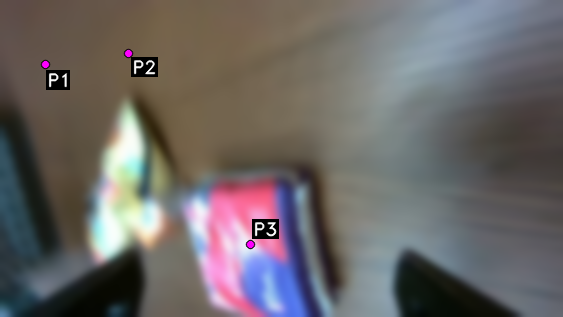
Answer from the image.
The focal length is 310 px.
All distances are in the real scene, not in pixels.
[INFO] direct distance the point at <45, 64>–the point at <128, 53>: 23 cm
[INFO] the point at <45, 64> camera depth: 47 cm
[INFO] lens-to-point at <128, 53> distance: 36 cm
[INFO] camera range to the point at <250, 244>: 25 cm
